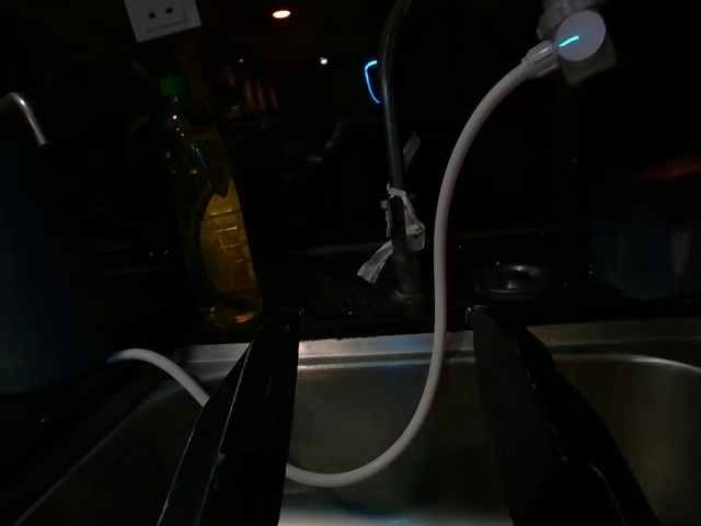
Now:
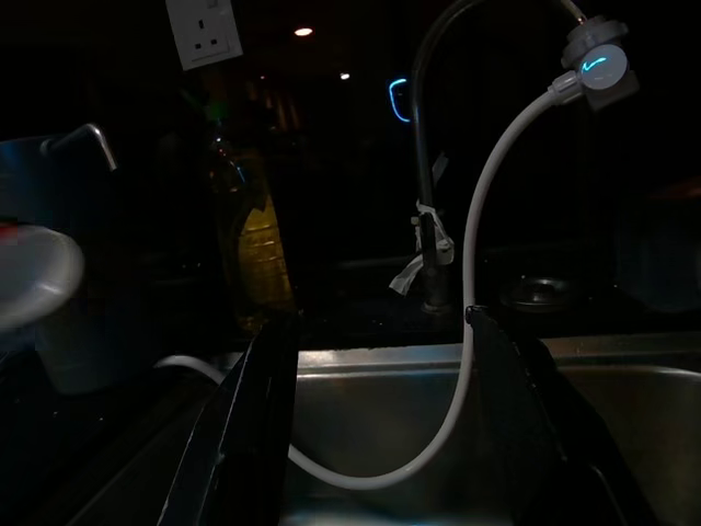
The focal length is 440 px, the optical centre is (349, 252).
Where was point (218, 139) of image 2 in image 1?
[174, 117]
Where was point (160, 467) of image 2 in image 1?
[111, 469]
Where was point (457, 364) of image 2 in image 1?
[428, 354]
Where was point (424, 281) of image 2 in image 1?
[395, 268]
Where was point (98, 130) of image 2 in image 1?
[22, 101]
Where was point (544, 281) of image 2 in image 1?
[519, 267]
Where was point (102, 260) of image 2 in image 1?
[44, 247]
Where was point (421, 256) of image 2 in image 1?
[390, 242]
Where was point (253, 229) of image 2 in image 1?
[215, 214]
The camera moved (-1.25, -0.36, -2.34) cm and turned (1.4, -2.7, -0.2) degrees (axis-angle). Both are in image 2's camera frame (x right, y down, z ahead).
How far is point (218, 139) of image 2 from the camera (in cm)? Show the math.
In image 1: (174, 117)
Lens distortion: small
Without the rotation = (174, 117) rotated by (-1.4, 2.7, 0.2) degrees = (199, 130)
Parallax in x = 199 - 218 = -19 px
Pixels from centre = 199 - 349 = -150 px
Depth = (focal length · move right - pixels from centre · move ahead) / parallax = (440 · (-1.25) - (-150) · (-2.34)) / (-19) = (-550 - 351) / (-19) = -901 / (-19) = 47.4 cm
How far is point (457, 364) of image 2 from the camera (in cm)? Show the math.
In image 1: (428, 354)
Lens distortion: small
Without the rotation = (428, 354) rotated by (-1.4, 2.7, 0.2) degrees = (450, 367)
Parallax in x = 450 - 457 = -7 px, too small to triangulate
Estimated depth ≈ 41.9 cm
